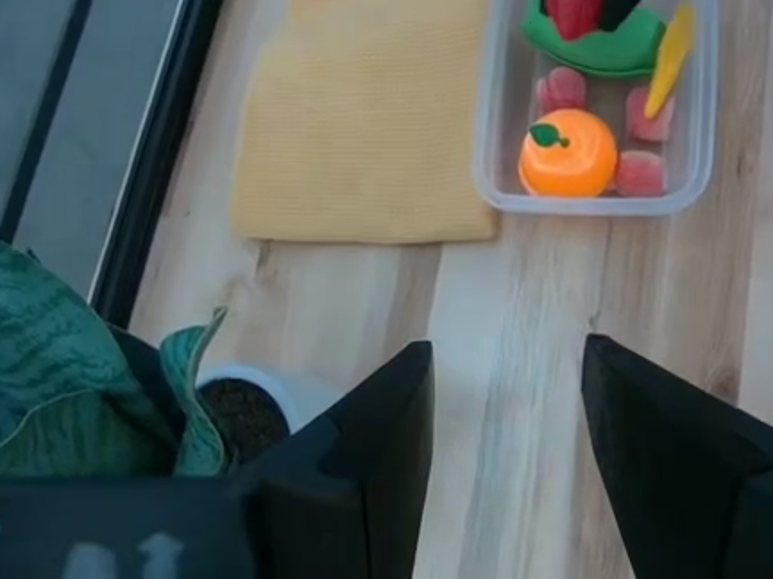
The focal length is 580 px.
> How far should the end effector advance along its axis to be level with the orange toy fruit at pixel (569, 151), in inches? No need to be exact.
8 inches
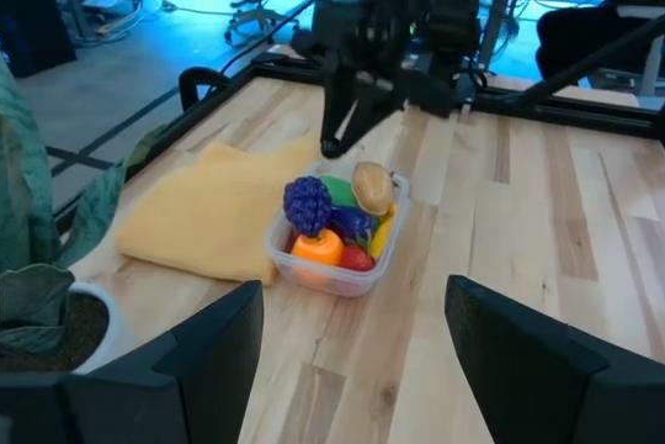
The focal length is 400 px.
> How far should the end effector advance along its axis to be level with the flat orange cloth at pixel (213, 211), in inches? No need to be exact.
13 inches
